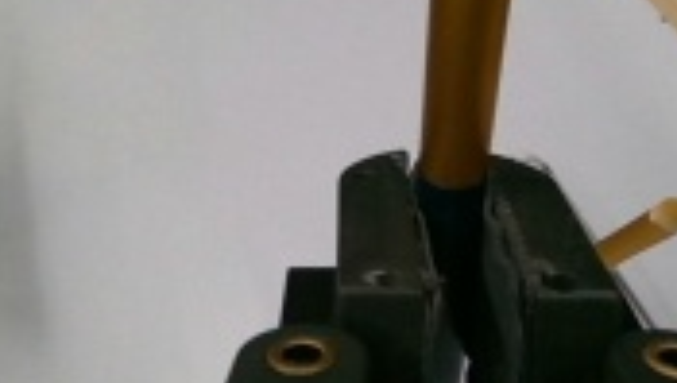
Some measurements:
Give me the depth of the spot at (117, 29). 453 mm or so.
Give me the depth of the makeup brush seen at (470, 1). 82 mm or so.
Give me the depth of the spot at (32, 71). 441 mm or so.
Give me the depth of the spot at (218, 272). 355 mm or so.
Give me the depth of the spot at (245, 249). 360 mm or so.
